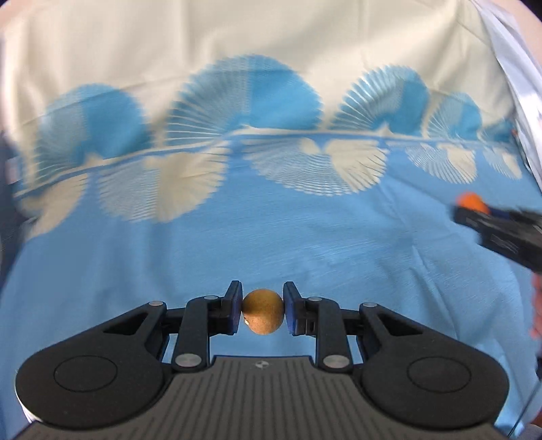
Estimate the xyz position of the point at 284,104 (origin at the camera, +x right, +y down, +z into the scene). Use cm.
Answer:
(3.3, -20.5, 38.7)

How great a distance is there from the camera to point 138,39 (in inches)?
11.02

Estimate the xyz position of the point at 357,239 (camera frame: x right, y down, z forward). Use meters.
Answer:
(0.124, 0.018, 0.319)

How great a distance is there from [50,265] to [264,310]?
1.215 ft

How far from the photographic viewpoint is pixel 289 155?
0.411 m

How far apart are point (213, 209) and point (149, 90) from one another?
0.231 m

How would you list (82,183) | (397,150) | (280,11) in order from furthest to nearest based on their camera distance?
(397,150), (82,183), (280,11)

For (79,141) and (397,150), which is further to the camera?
(397,150)

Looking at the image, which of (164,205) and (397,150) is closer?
(164,205)

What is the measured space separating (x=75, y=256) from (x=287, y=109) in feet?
1.345

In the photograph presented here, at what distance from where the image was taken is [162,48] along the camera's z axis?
0.303 m

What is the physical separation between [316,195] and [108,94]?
385 millimetres

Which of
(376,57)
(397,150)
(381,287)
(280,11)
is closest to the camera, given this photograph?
(381,287)

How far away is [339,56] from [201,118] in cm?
27.0

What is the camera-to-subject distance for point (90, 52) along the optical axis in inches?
10.35

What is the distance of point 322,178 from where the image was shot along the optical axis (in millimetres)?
390

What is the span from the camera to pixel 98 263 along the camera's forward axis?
0.286 metres

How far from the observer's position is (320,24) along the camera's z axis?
322mm

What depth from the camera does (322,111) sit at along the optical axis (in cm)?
38.2

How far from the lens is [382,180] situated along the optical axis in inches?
15.28

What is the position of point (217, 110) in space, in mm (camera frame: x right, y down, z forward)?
(-79, -196, 388)

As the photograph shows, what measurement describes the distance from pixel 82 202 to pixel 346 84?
51.0cm

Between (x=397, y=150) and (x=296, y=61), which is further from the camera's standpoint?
(x=397, y=150)
